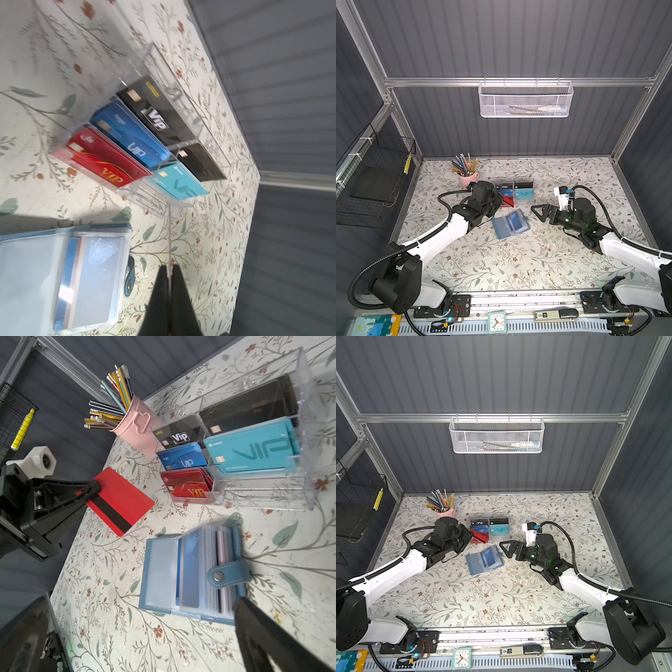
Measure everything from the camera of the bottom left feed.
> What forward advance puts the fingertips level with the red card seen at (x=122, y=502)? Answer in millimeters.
127 mm
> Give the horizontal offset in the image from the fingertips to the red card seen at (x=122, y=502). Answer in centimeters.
left 2.1 cm
